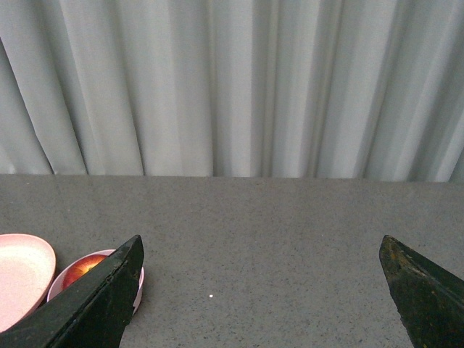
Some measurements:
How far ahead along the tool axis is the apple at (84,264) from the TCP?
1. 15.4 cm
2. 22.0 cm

2

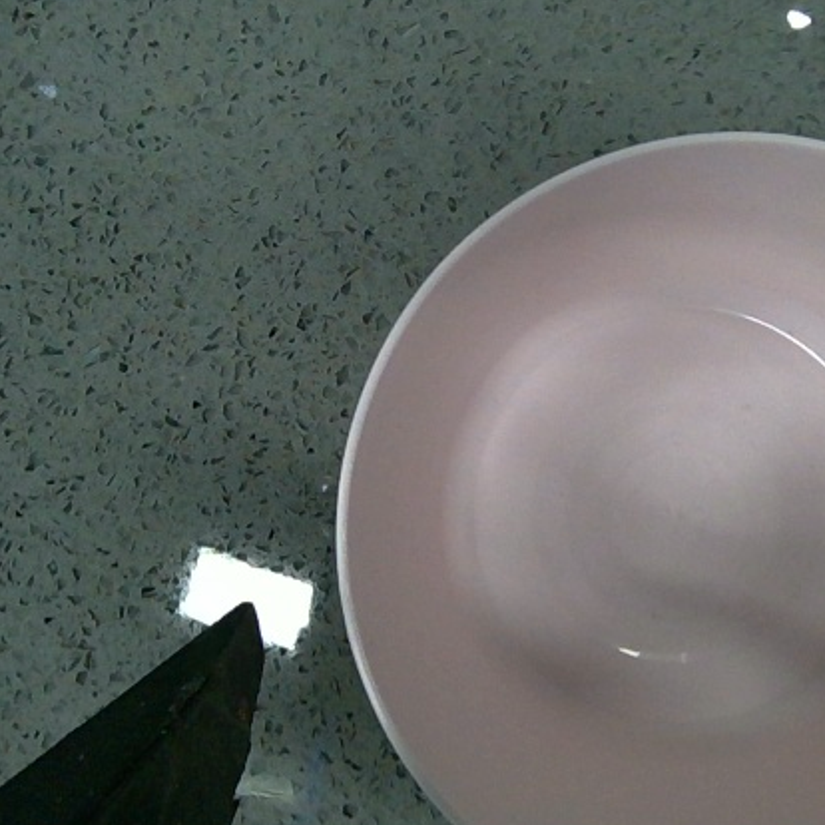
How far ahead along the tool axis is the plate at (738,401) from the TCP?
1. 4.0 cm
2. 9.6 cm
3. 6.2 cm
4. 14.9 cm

3

